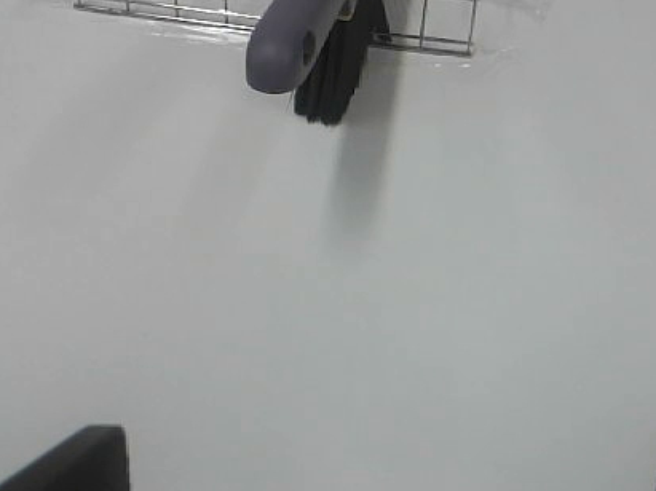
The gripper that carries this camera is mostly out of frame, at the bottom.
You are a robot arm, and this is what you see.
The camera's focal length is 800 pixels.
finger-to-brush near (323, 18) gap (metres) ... 0.317
